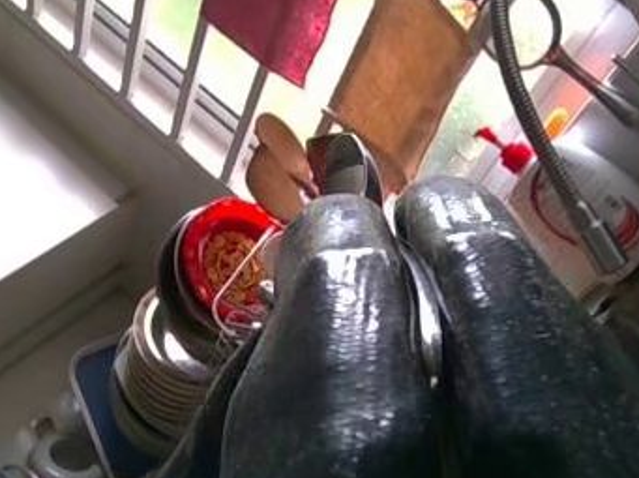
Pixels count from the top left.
Of point (212, 51) and point (53, 439), the shallower in depth is point (212, 51).
As the crow flies, point (53, 439) to point (104, 194) is 16.0 inches.
Of the pair point (163, 92) and point (445, 87), the one farther out is point (163, 92).
From the viewpoint of this photo, point (169, 23) is 41.2 inches away.
Of the pair point (104, 194) and point (304, 30), the one farther out is point (104, 194).
Taking depth into account, point (212, 51) and point (445, 87) are 14.7 inches apart.
